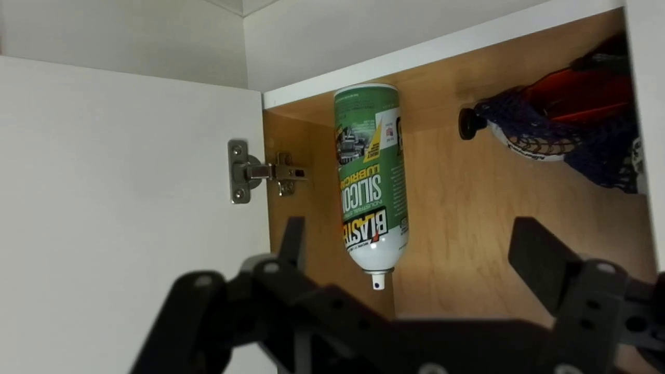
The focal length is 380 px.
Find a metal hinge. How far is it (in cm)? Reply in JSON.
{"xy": [243, 172], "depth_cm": 40.0}
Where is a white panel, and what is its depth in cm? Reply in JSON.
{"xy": [641, 103], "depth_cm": 22.4}
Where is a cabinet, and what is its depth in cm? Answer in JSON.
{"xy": [452, 224], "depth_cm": 59.2}
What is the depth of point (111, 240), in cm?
31.9
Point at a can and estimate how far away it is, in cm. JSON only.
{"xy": [372, 176], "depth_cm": 35.3}
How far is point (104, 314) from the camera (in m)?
0.31
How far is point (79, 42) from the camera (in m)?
0.62
